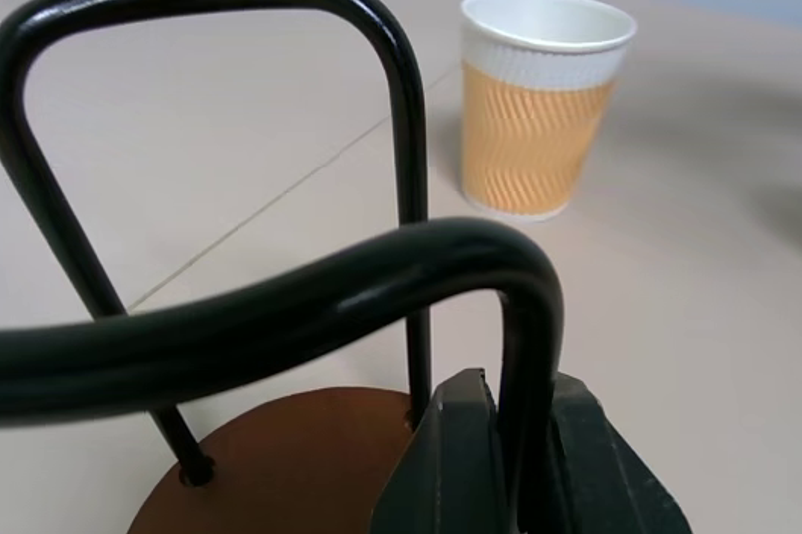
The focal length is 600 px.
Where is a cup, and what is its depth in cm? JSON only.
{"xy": [543, 49], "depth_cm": 22.8}
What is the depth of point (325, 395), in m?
0.176
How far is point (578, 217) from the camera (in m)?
0.299
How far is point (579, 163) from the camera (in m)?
0.283
